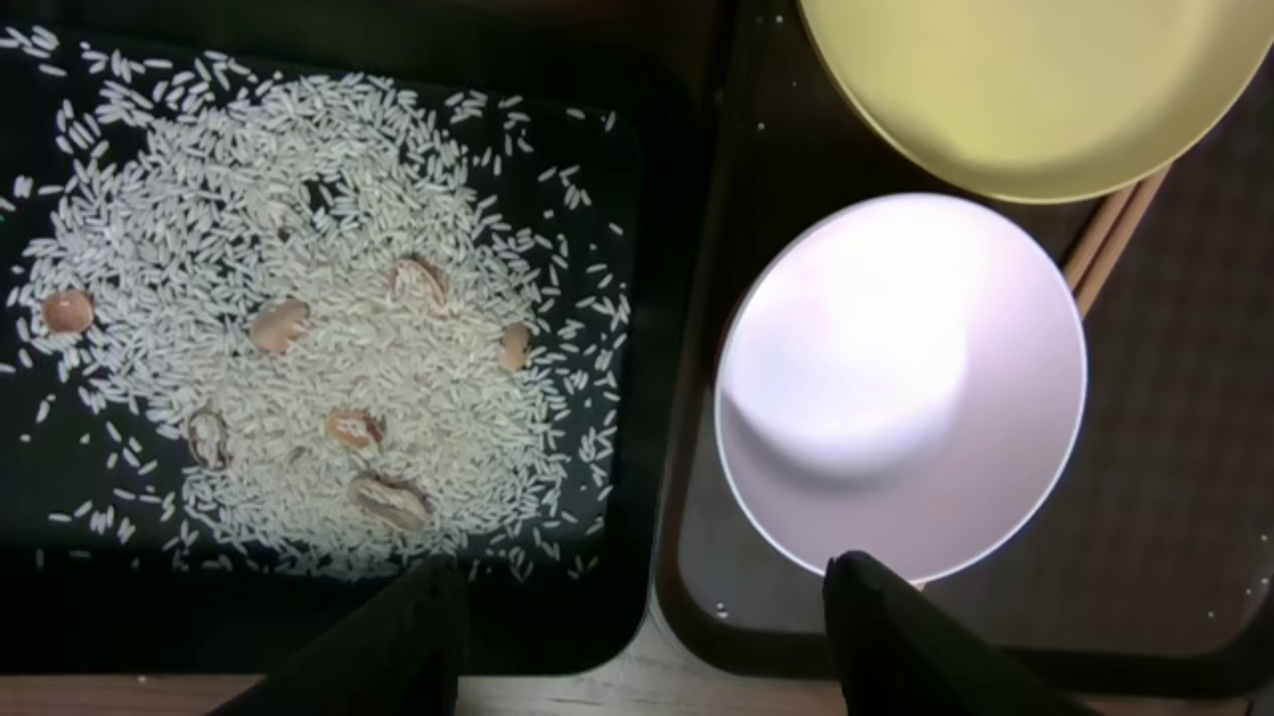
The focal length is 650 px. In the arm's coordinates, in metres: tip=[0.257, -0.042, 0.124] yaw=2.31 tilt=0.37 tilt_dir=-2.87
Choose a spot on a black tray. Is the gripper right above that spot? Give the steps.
Black tray: pixel (100, 617)
Spot straight below the gripper: (574, 408)
Gap right in the picture: about -0.143 m
Gap up in the picture: about -0.058 m
Picture right, in the arm's axes = (cos(yaw), sin(yaw)) = (cos(2.31), sin(2.31)) = (-0.674, 0.739)
Picture up, in the arm's axes = (-sin(yaw), cos(yaw)) = (-0.739, -0.674)
Move = gap right * picture right + gap up * picture up = -0.143 * (-0.674, 0.739) + (-0.058) * (-0.739, -0.674) = (0.139, -0.067) m
Target = tip + move = (0.257, -0.042) + (0.139, -0.067) = (0.396, -0.109) m
Distance to move = sqrt(0.139^2 + (-0.067)^2) = 0.154 m
Lined up (within 0.02 m)? 0.154 >= 0.02, so no
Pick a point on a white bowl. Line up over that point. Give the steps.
White bowl: pixel (904, 366)
Spot straight below the gripper: (574, 408)
Gap right in the picture: about 0.120 m
Gap up in the picture: about 0.013 m
Picture right, in the arm's axes = (cos(yaw), sin(yaw)) = (cos(2.31), sin(2.31)) = (-0.674, 0.739)
Picture up, in the arm's axes = (-sin(yaw), cos(yaw)) = (-0.739, -0.674)
Move = gap right * picture right + gap up * picture up = 0.120 * (-0.674, 0.739) + 0.013 * (-0.739, -0.674) = (-0.090, 0.080) m
Target = tip + move = (0.257, -0.042) + (-0.090, 0.080) = (0.167, 0.038) m
Distance to move = sqrt((-0.090)^2 + 0.080^2) = 0.120 m
Lined up to begin with (within 0.02 m)? 0.120 >= 0.02, so no
